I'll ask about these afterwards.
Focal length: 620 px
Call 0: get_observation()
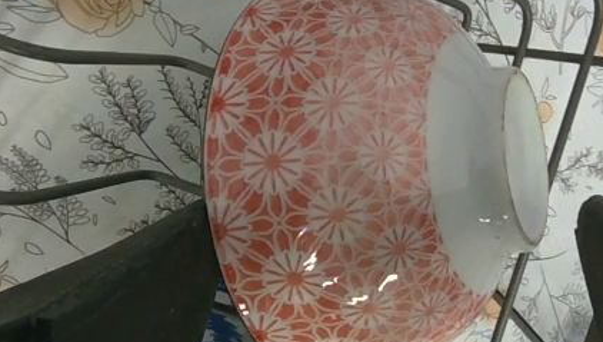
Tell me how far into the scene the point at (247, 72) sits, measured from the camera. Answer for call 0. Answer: 14.2 cm
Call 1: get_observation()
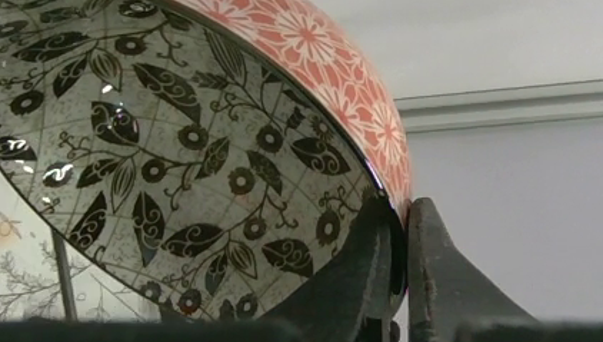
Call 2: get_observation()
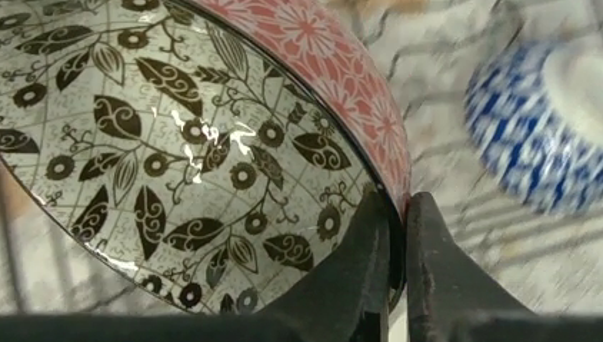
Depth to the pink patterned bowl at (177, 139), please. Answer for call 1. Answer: 19.2 cm
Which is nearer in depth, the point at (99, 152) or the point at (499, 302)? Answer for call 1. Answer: the point at (499, 302)
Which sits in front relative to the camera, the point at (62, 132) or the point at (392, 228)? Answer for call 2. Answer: the point at (392, 228)
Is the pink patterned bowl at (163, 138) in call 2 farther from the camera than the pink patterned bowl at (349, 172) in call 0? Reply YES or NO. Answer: YES
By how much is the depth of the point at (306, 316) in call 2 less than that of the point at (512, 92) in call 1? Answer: 45.7 cm
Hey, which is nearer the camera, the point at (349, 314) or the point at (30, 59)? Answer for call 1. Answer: the point at (349, 314)
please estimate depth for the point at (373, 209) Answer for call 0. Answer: 13.3 cm
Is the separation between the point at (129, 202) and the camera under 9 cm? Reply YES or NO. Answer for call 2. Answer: NO
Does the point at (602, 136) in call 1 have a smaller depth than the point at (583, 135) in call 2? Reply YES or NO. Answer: NO
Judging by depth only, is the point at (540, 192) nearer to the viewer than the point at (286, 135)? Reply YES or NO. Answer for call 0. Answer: NO
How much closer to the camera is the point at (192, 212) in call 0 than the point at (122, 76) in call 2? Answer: 4.9 cm
